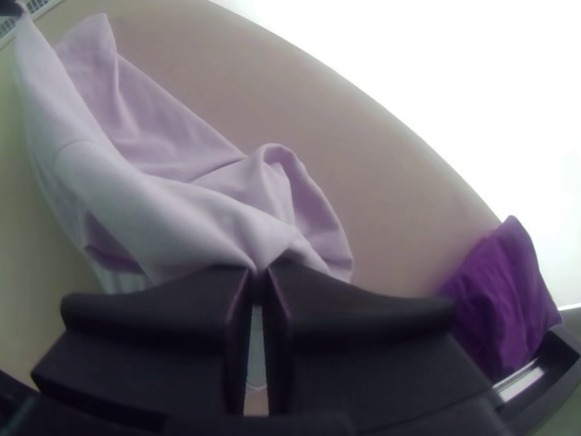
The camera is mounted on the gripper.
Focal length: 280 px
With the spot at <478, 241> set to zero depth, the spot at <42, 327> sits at -0.116 meters.
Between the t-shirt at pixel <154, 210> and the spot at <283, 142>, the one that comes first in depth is the t-shirt at pixel <154, 210>.
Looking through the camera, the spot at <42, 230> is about 0.220 meters away.
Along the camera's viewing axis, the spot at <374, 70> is 0.362 meters out.
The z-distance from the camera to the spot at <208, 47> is 0.324 meters.
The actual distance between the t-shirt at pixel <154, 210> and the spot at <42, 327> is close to 0.267 meters.
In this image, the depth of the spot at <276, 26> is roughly 0.362 meters.
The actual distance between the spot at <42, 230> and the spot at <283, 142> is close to 0.301 meters.
